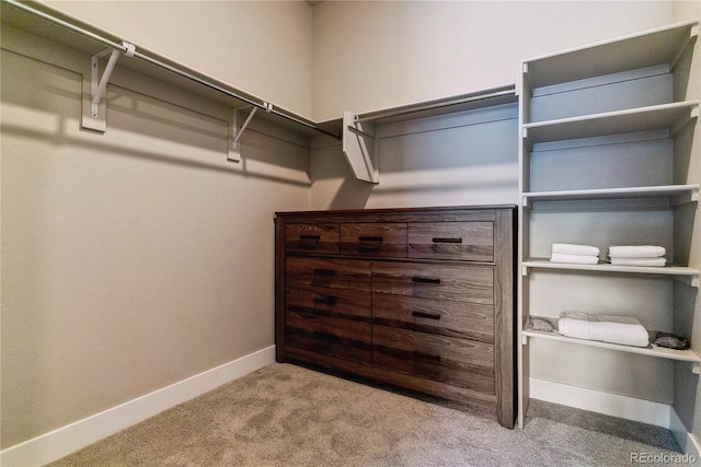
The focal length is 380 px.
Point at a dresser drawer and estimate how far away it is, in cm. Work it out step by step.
Location: (435, 281)
Edge pixels: (372, 277), (493, 285)
Apparent size = √((493 − 372)² + (285 − 277)²) = 121 px
Actual size ≈ 63.1 cm
Distance from the camera = focal length × actual size / apparent size = 380 × 63.1 / 121 = 198.2 cm
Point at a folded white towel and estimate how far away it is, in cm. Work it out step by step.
Location: (604, 328)
Edge pixels: (558, 322), (648, 335)
Apparent size = √((648 − 558)² + (335 − 322)²) = 91 px
Actual size ≈ 40.9 cm
Distance from the camera = focal length × actual size / apparent size = 380 × 40.9 / 91 = 170.8 cm
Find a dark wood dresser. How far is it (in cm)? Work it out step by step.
Location: (402, 298)
Edge pixels: (277, 263), (514, 330)
Apparent size = √((514 − 277)² + (330 − 263)²) = 246 px
Actual size ≈ 133.5 cm
Distance from the camera = focal length × actual size / apparent size = 380 × 133.5 / 246 = 206.2 cm
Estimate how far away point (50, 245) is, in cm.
161.9
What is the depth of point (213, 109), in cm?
222.4
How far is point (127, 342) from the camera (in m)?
1.841
